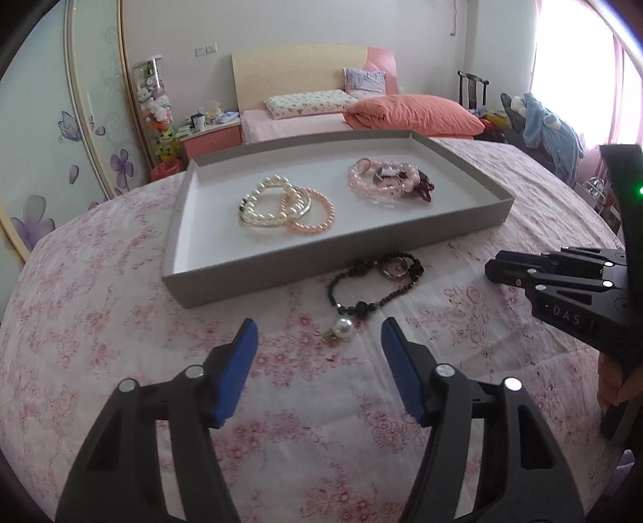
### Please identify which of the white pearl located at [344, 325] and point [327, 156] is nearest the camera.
That's the white pearl located at [344, 325].

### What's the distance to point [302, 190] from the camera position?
Somewhere near 24.1 cm.

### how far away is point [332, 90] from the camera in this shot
About 176.5 cm.

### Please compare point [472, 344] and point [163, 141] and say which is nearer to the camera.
Point [472, 344] is closer.

